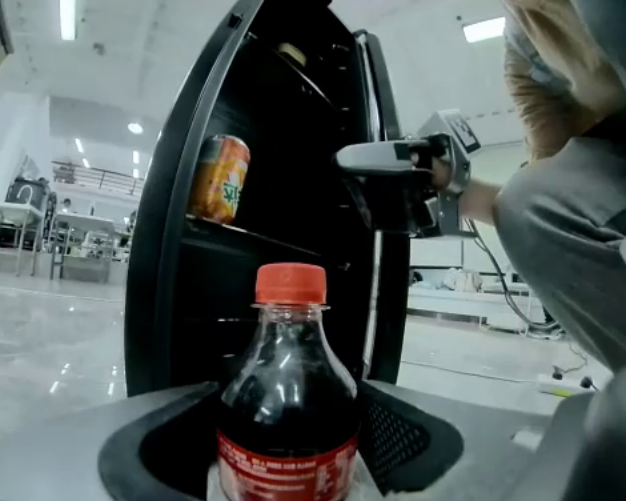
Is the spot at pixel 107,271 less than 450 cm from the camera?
Yep
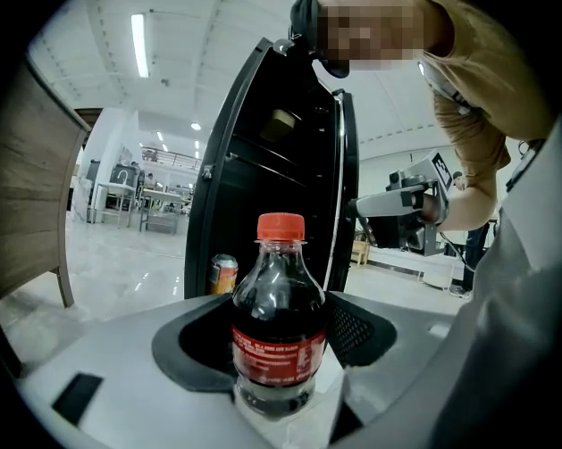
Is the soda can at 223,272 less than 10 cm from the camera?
Nope
